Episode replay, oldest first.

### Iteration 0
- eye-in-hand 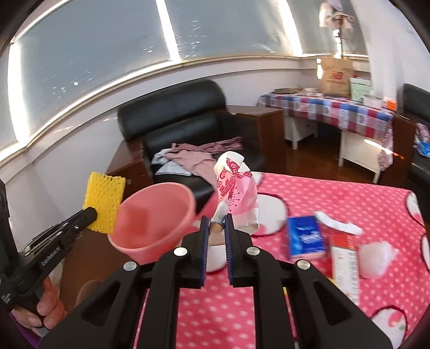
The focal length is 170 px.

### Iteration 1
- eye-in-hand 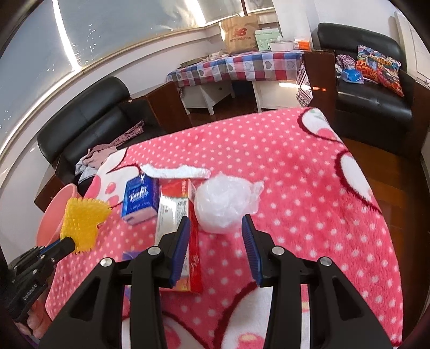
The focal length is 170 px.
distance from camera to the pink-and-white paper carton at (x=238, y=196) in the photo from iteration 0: 6 inches
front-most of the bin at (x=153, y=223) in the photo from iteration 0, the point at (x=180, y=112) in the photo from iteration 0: the bin at (x=153, y=223) in the photo from iteration 0
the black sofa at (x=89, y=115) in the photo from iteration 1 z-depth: 33 inches
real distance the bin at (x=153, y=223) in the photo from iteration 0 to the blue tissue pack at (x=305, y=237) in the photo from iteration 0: 16 inches
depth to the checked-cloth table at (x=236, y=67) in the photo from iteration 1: 39 inches
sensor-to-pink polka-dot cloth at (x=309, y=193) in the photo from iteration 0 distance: 12 inches
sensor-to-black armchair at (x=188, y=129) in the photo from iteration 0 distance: 42 inches
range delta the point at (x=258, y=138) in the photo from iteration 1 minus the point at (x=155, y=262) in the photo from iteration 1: 7 inches
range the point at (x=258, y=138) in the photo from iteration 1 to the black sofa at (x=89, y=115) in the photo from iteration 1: 46 inches
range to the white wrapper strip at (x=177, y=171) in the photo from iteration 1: 8 inches
